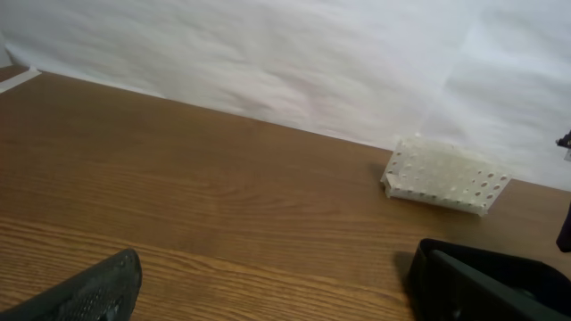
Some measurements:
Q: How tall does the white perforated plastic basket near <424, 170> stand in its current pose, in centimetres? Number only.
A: 9.3
